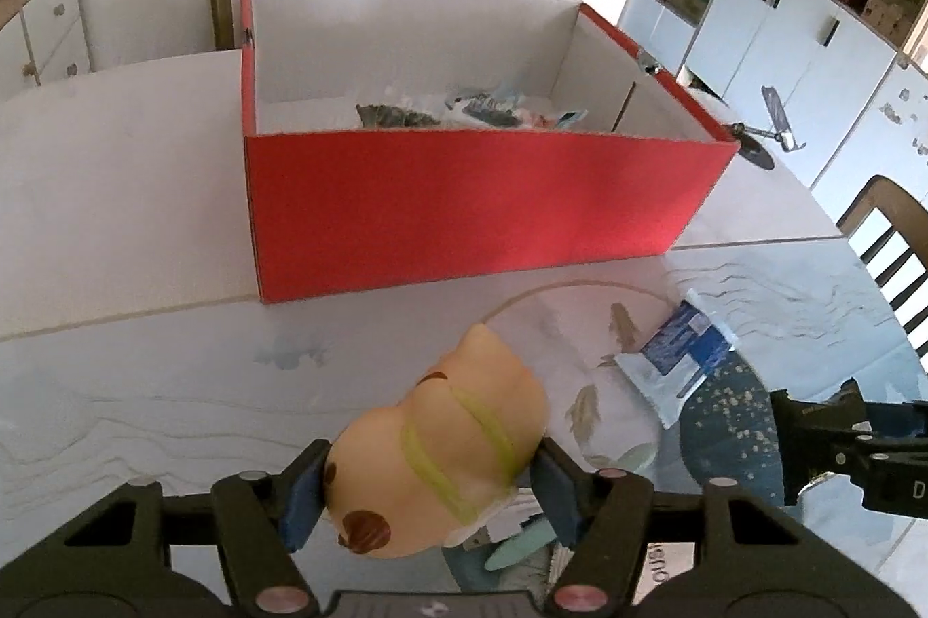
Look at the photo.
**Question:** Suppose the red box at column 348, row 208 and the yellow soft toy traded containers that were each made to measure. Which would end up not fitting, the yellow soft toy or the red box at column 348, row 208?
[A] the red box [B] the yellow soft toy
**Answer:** A

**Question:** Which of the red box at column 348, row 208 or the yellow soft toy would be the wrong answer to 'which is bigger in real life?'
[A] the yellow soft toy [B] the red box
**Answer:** A

